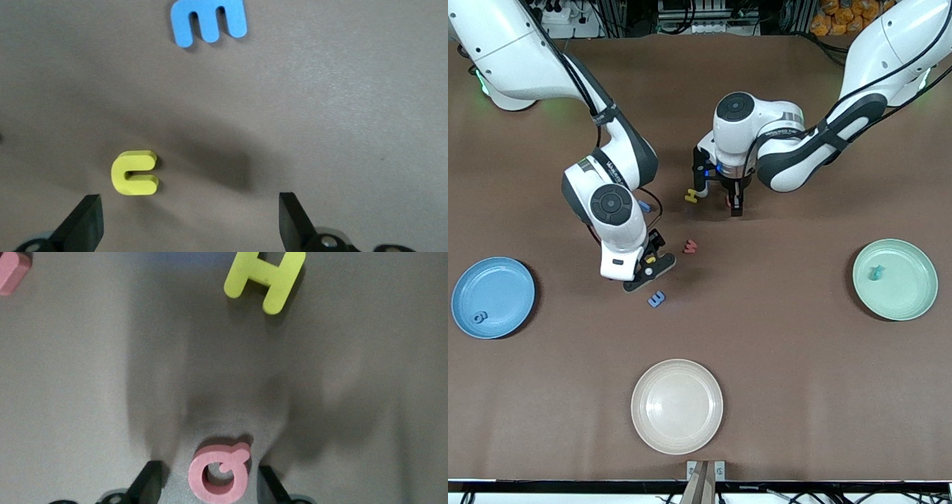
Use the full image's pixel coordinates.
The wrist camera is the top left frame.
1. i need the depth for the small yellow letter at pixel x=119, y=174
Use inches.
~6 inches
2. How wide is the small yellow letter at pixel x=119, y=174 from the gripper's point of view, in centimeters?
~2 centimeters
